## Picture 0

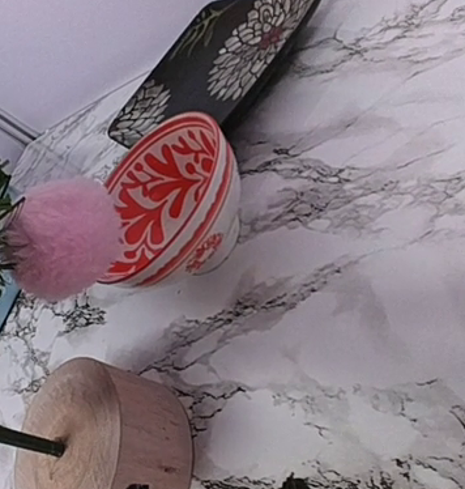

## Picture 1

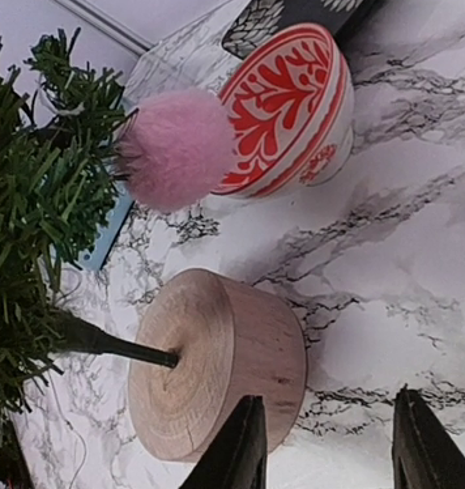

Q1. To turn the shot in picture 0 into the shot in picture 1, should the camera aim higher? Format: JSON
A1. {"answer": "no"}

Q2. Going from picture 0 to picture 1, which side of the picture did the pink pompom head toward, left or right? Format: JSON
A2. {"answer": "right"}

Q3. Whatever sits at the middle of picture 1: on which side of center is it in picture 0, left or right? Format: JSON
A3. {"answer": "left"}

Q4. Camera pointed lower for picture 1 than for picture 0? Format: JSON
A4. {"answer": "yes"}

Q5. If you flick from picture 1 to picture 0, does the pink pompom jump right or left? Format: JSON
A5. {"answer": "left"}

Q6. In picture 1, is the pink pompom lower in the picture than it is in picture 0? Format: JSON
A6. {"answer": "no"}

